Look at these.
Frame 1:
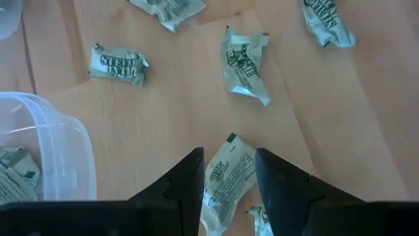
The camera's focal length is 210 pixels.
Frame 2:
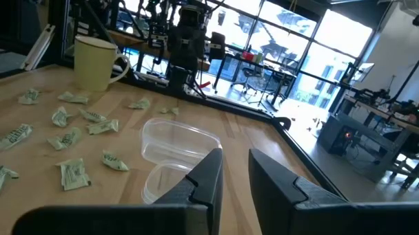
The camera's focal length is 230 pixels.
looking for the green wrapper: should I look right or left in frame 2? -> Left
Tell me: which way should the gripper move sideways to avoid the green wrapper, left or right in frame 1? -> Left
